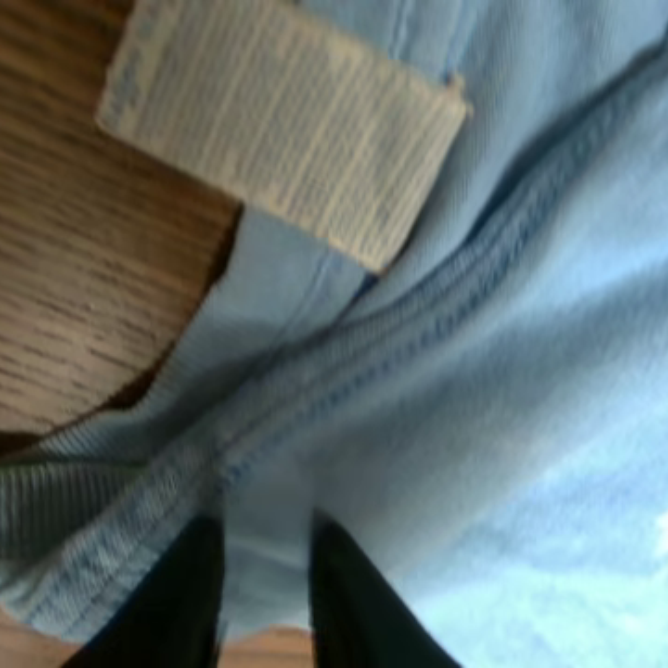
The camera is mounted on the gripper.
How much further along its pointing direction must the tool tip go to reach the level of the fabric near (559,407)? A rough figure will do. Write numbers in words. Answer: fifteen millimetres
Is the fabric right of the gripper or left of it? Answer: right
To center the gripper's aim on the fabric, which vertical direction in the camera picture? Answer: up
